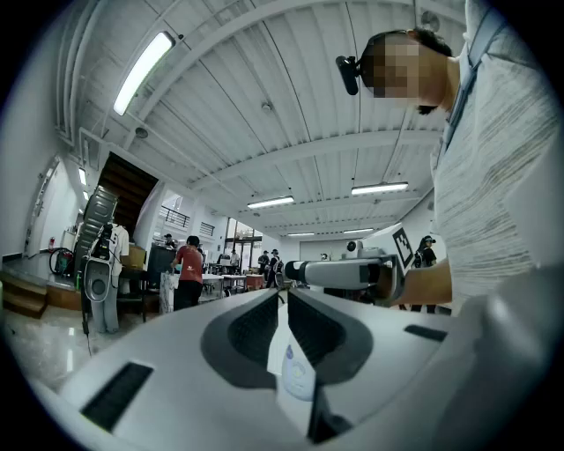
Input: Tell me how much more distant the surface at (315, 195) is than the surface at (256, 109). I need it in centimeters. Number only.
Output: 208
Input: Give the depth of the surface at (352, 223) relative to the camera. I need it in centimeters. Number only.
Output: 459
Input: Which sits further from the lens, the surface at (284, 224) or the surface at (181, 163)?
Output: surface at (284, 224)
